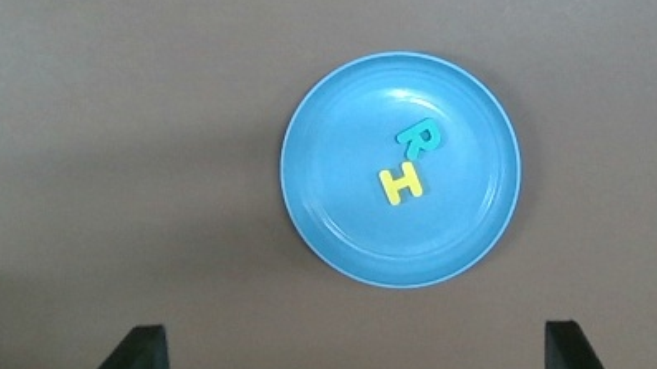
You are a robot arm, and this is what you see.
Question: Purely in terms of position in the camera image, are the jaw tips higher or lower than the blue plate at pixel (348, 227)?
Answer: lower

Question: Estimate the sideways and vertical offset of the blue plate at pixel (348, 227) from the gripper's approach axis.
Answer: left by 1.2 in; down by 3.7 in

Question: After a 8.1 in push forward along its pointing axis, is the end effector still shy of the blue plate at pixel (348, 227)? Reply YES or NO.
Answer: YES

